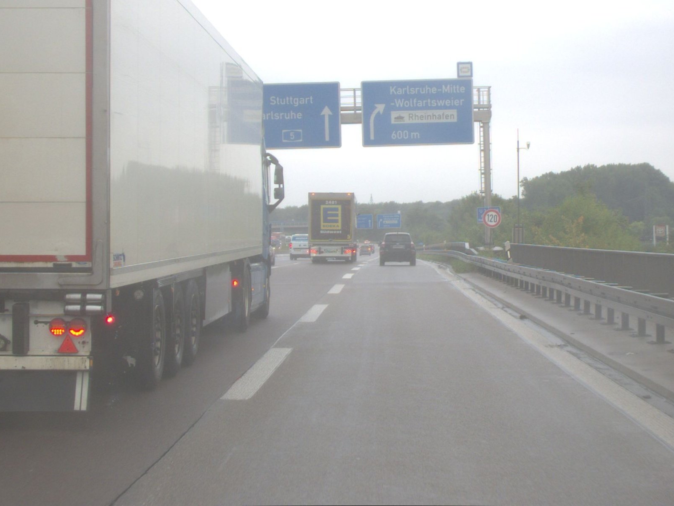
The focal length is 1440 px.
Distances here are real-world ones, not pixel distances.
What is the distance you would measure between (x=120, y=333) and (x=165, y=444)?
3.49 ft

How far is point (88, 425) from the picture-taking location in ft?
32.4

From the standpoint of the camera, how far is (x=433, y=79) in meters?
77.3

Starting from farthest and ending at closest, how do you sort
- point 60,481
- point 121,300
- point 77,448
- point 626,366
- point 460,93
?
point 460,93 > point 626,366 > point 121,300 > point 77,448 > point 60,481

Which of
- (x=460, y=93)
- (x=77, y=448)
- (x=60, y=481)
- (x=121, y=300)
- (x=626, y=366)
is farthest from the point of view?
(x=460, y=93)

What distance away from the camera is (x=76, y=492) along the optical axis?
931cm

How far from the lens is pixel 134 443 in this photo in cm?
997

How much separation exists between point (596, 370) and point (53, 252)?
795 centimetres

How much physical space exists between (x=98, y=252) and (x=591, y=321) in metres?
14.2

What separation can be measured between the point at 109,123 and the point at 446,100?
2676 inches

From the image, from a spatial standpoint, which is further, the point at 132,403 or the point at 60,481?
the point at 132,403

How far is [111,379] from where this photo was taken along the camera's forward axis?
9862 mm

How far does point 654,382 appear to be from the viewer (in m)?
13.9

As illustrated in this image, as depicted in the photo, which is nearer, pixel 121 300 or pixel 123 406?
pixel 123 406

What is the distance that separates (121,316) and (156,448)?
932 millimetres

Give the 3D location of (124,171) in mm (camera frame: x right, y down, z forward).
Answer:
(-1448, -554, 9877)

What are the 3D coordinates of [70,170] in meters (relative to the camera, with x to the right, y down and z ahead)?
(-1.81, -0.56, 9.81)

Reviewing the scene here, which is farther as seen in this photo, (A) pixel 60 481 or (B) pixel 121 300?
(B) pixel 121 300

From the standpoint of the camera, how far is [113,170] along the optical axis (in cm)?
987

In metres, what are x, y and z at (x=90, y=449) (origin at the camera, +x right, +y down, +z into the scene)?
(-1.68, 1.33, 9.90)

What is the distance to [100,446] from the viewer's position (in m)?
10.1

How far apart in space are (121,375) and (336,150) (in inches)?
2685

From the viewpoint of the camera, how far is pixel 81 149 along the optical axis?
32.3ft
